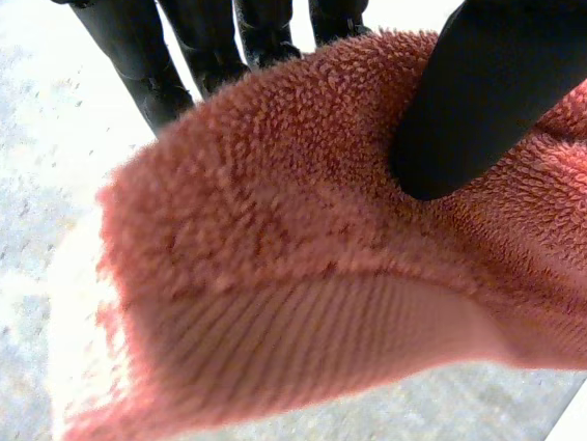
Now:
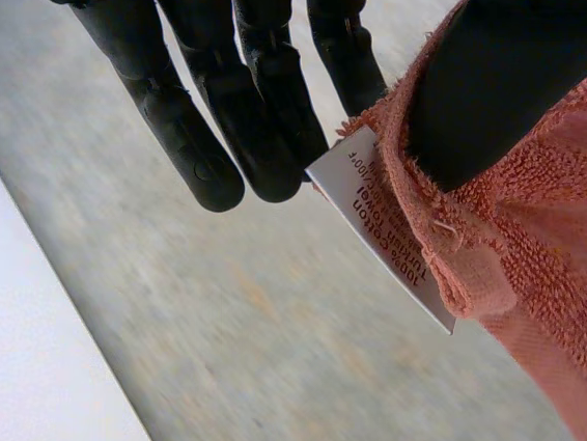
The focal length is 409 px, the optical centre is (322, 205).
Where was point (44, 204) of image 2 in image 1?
out of view
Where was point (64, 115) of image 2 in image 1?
out of view
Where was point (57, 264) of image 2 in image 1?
out of view
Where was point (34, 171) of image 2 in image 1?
out of view
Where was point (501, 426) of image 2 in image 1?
[305, 432]
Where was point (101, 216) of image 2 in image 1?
out of view
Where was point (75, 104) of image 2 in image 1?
out of view
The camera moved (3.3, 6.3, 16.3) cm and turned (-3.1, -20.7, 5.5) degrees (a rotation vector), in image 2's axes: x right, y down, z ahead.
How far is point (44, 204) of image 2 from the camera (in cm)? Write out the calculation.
Match in image 1: out of view, so can't triangulate
Depth by eye: about 61.7 cm
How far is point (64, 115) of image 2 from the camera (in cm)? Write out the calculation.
Match in image 1: out of view, so can't triangulate
Depth by eye: about 65.1 cm
